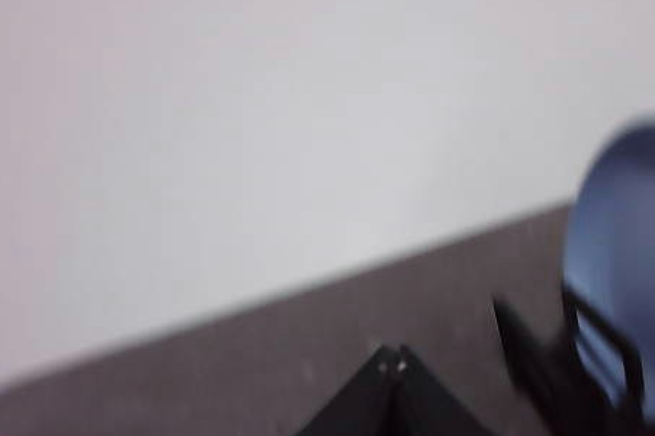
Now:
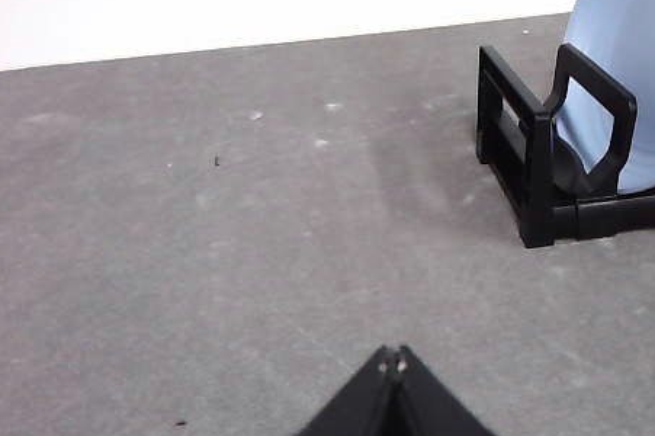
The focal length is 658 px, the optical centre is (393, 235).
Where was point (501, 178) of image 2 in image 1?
[537, 410]
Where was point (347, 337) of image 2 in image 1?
out of view
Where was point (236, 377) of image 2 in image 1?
out of view
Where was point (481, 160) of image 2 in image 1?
[516, 390]
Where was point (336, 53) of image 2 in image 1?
[367, 284]
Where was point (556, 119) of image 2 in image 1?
[576, 344]
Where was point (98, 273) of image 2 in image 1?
out of view
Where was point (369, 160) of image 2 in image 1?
hidden
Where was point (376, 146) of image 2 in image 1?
hidden
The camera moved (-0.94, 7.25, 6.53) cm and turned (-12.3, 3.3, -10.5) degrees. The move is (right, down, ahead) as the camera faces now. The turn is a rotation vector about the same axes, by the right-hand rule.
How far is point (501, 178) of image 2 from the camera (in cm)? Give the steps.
In image 1: (537, 410)
Lens distortion: small
Without the rotation = (537, 410) rotated by (12.3, -3.3, 10.5) degrees = (473, 283)
Shift in y = 283 - 178 = 105 px
Pixels from centre = 283 - 235 = 48 px
Depth = (focal length * move down - pixels from centre * move ahead) / shift = (658 * 7.25 - 48 * 6.53) / 105 = (4770.5 - 313.44) / 105 = 4457.06 / 105 = 42.4 cm
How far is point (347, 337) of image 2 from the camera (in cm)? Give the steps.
In image 1: out of view, so can't triangulate
Depth ≈ 31.0 cm
